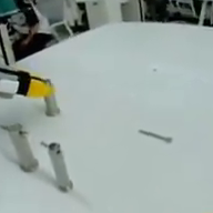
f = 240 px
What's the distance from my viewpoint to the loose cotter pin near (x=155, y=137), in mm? 327 millimeters
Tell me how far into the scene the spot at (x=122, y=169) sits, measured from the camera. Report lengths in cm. 28.0 centimeters
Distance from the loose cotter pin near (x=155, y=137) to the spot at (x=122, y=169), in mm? 75 millimeters
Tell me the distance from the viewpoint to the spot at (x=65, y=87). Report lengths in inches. 20.4 inches
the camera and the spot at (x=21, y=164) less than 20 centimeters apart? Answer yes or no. no
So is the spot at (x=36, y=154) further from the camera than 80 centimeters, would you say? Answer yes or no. no
